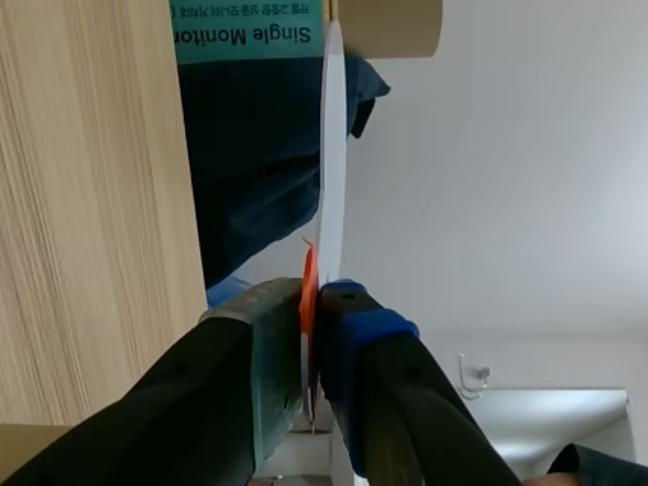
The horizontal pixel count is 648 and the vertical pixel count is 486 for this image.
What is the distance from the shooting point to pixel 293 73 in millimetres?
519

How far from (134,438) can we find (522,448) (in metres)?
3.132

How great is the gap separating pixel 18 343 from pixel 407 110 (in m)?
1.170

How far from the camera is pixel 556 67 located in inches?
46.69

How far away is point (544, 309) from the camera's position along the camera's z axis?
7.089 feet

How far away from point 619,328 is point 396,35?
207.3 centimetres

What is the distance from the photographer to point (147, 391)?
0.081 m

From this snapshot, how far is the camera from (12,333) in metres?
0.273

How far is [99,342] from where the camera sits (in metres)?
0.342

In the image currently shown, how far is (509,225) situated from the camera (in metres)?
1.702

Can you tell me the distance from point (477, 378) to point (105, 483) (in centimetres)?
255.0

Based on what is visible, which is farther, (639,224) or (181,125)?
(639,224)

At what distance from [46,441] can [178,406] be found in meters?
0.095

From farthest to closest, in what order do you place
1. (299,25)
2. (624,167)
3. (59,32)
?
1. (624,167)
2. (299,25)
3. (59,32)

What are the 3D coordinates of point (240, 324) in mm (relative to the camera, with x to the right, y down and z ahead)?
(-14, 14, 100)

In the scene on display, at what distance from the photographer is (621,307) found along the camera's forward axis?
2.077 metres

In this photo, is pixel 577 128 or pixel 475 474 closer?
pixel 475 474

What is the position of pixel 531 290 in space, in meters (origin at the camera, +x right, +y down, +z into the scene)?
(0.737, 0.169, 2.048)

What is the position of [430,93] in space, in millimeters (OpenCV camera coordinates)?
(231, -321, 1291)

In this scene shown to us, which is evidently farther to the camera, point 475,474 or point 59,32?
point 59,32

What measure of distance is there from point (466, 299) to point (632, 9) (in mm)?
1281

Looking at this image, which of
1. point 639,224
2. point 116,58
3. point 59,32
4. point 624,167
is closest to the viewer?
point 59,32

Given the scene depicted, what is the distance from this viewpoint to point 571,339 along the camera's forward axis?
7.817ft
